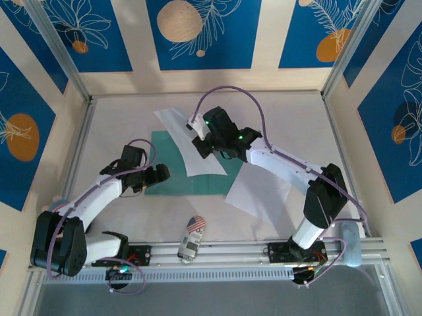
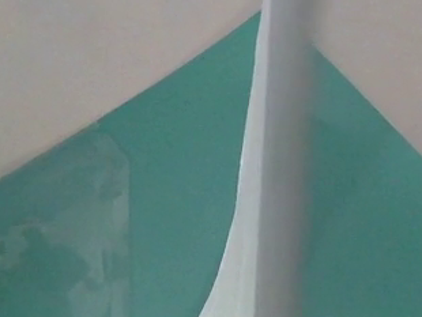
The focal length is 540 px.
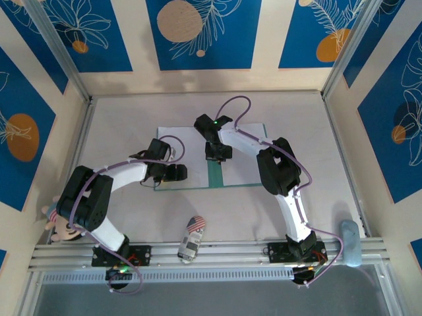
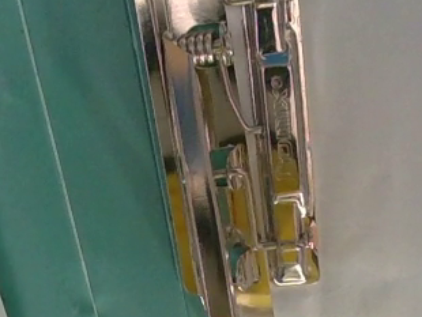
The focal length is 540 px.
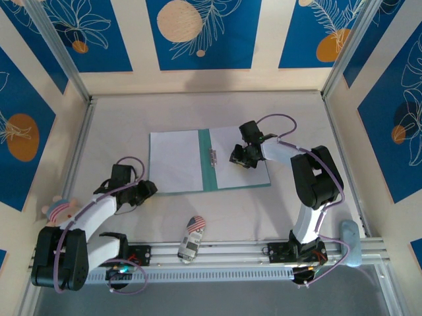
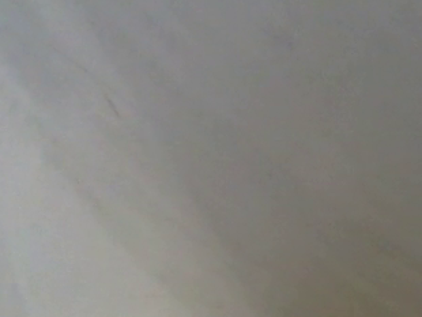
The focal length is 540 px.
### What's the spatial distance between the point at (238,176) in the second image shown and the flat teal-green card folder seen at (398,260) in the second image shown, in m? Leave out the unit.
0.109

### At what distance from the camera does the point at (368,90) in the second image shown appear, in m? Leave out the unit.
0.364

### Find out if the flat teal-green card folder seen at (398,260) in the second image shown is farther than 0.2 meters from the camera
yes

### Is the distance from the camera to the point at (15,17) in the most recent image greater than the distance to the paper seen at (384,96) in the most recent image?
yes

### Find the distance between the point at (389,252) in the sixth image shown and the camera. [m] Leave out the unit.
0.088

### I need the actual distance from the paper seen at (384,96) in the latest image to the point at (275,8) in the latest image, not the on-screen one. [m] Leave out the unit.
0.023

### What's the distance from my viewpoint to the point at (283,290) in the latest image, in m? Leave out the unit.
0.099

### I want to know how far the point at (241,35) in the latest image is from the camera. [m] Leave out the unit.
0.095

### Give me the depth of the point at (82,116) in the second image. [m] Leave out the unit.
0.362

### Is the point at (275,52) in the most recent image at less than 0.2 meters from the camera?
yes

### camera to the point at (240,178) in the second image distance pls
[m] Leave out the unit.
0.334

